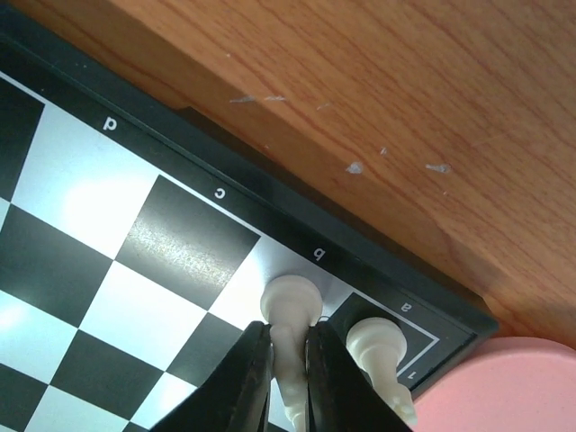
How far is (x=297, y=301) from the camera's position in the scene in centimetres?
9.6

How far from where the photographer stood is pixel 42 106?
0.283 feet

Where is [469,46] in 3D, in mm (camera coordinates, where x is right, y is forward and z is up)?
(47, 91, 44)

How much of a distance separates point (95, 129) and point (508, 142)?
112 millimetres

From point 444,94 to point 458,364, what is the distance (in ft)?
0.280

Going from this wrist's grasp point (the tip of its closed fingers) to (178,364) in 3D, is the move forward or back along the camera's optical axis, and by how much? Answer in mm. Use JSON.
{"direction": "forward", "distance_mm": 22}

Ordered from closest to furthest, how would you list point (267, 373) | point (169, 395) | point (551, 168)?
point (267, 373) → point (551, 168) → point (169, 395)

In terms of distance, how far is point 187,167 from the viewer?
9.0 centimetres

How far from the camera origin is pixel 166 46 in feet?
0.312

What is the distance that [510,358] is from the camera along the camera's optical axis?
0.112 m

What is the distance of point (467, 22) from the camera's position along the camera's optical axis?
0.291ft

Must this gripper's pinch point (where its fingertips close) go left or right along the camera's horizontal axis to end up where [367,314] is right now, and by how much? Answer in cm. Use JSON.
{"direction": "right", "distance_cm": 2.3}

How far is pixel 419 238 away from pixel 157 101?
0.087 meters

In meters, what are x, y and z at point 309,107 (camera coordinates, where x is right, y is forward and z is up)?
(0.006, 0.099, 0.030)

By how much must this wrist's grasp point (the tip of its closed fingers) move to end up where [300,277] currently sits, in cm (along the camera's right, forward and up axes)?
(0.2, 0.6, 1.6)

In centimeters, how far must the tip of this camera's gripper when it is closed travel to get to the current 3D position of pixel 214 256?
3.2

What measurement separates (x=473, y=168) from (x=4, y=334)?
159mm

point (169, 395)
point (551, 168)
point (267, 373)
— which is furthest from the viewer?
point (169, 395)

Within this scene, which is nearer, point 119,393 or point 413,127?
point 413,127

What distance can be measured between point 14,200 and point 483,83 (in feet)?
0.434

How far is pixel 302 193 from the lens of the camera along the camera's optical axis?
0.095m

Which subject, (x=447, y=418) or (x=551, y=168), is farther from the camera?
(x=447, y=418)

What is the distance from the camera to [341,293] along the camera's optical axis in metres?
0.103

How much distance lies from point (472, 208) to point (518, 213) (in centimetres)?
1.4

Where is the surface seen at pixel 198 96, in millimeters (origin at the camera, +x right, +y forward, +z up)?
(-26, 100, 34)

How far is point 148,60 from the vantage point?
3.80 inches

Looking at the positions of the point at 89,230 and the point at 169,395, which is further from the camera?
the point at 169,395
